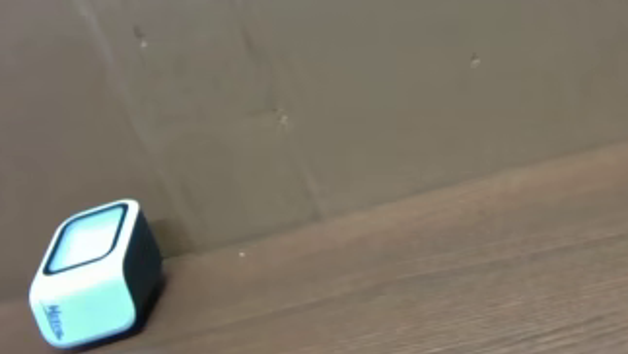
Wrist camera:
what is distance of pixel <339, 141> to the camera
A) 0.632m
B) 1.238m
A
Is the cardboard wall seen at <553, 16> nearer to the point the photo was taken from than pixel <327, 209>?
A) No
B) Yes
B
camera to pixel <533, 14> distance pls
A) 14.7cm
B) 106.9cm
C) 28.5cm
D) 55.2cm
D
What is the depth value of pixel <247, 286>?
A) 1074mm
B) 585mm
B
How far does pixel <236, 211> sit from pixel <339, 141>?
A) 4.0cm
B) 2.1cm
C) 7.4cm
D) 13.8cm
D
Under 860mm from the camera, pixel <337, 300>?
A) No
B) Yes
B
